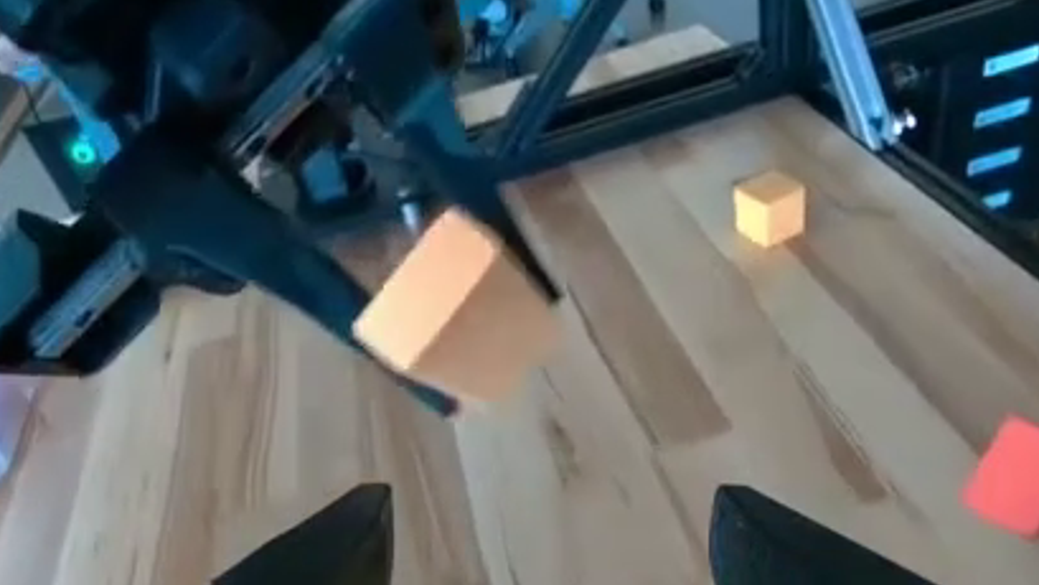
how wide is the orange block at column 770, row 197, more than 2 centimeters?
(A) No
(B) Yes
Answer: B
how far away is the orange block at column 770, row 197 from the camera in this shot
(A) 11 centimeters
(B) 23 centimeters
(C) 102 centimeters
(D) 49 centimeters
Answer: D
